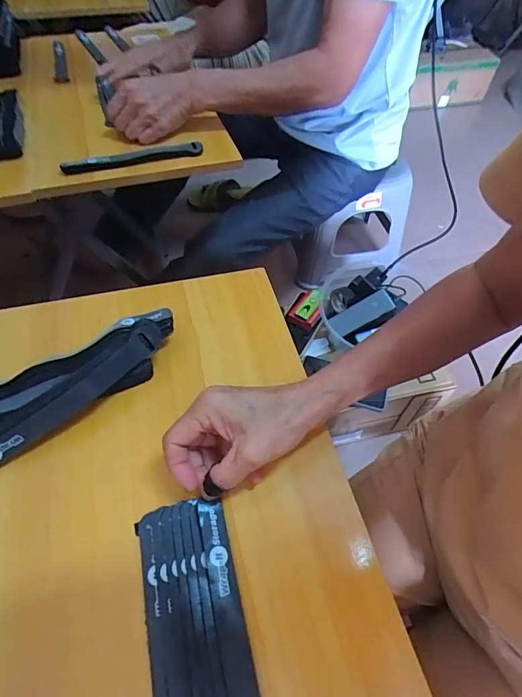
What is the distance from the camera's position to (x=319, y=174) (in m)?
0.788

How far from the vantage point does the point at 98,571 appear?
0.277 m

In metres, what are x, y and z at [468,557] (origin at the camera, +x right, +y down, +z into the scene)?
(0.163, 0.164, 0.313)

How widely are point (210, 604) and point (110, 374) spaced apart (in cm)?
19.2

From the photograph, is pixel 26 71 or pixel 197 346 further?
pixel 26 71

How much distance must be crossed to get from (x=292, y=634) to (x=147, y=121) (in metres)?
0.635

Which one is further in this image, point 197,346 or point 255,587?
point 197,346

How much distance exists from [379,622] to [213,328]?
286mm

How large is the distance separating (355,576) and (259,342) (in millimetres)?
224

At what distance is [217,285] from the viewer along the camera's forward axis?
45.1cm

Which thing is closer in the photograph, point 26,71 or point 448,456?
point 448,456

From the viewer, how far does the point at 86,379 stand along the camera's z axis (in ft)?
1.084

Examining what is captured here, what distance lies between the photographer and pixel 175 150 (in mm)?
590

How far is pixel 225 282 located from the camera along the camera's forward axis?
17.90 inches

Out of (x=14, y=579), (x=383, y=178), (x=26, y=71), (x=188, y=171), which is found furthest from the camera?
(x=383, y=178)

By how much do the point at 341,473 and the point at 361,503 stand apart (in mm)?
101

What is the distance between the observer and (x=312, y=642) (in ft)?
0.842

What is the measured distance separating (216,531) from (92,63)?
0.898 meters

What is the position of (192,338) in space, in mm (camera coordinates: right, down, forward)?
(-69, -11, 404)

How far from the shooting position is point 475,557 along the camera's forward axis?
0.307 metres

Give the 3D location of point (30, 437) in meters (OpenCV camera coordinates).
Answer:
(-0.185, 0.071, 0.319)

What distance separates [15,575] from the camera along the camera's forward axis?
0.270 m

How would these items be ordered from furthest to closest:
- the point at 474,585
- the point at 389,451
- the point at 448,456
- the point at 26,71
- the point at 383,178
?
the point at 383,178 > the point at 26,71 > the point at 389,451 > the point at 448,456 > the point at 474,585
